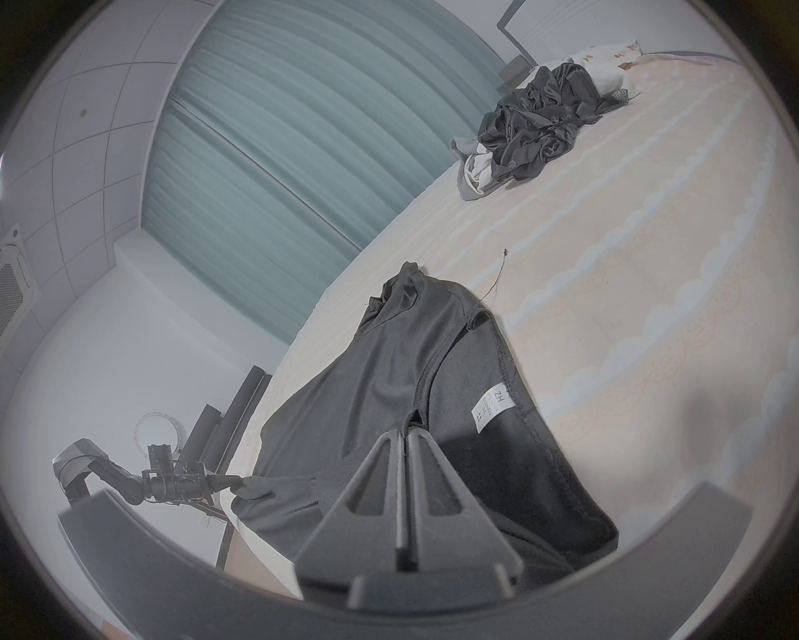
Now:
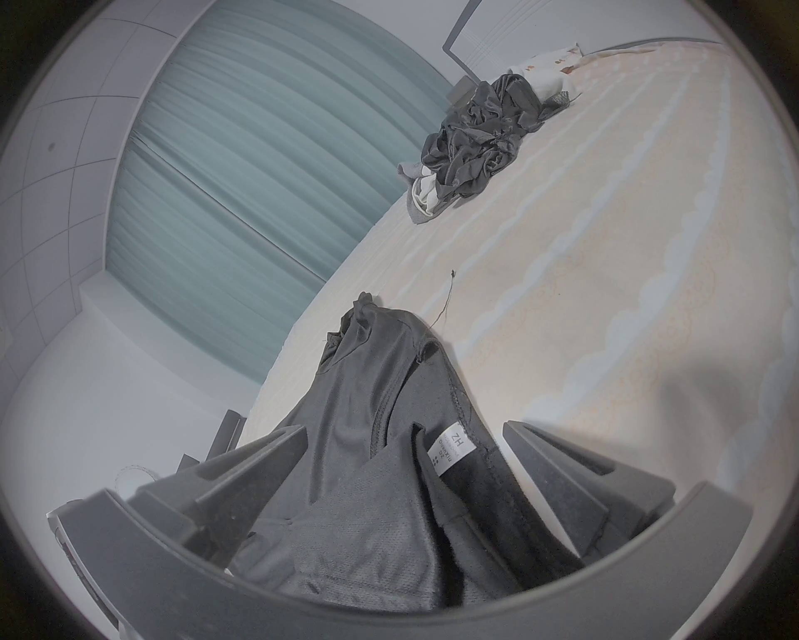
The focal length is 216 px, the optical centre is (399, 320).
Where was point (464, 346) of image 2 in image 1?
[513, 319]
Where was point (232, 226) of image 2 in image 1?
[272, 189]
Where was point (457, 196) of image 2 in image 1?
[510, 178]
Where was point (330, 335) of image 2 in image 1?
[372, 299]
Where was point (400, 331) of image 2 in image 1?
[448, 300]
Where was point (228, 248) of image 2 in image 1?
[266, 210]
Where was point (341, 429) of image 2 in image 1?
[381, 386]
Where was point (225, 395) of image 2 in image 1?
[252, 351]
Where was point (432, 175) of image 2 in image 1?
[487, 154]
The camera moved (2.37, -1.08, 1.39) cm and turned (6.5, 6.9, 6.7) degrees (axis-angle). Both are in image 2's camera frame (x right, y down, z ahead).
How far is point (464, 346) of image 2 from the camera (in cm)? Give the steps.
In image 1: (513, 319)
Lens distortion: too large to triangulate
Depth by eye: about 15.7 cm
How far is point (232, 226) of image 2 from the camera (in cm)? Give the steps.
In image 1: (272, 189)
Lens distortion: too large to triangulate
Depth by eye: about 135.7 cm
